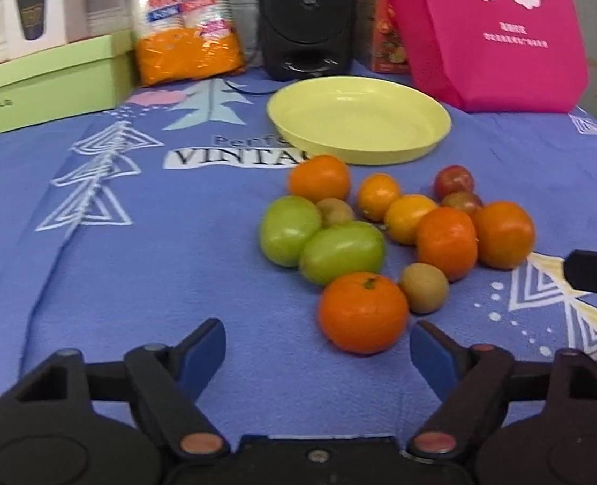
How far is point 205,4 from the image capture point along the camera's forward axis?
18.06 inches

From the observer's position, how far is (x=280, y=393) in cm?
17.0

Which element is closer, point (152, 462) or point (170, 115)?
point (152, 462)

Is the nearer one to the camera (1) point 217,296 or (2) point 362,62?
(1) point 217,296

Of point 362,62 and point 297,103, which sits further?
point 362,62

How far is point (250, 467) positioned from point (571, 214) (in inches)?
12.66

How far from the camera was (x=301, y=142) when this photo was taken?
0.340 m

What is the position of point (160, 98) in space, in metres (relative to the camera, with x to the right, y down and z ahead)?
(-0.176, -0.181, 0.463)

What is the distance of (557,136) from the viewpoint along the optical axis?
0.404 metres

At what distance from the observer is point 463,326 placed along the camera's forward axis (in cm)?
19.0

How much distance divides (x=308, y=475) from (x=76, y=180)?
33.5 centimetres

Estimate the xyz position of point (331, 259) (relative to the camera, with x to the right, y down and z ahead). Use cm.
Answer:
(1.7, 0.9, 20.2)

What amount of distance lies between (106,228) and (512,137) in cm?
41.4

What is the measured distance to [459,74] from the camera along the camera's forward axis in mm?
405

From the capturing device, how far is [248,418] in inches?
6.27

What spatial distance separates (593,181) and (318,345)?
33.7 cm

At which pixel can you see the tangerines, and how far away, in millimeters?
(363,312), 173 millimeters

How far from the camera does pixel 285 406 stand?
164mm
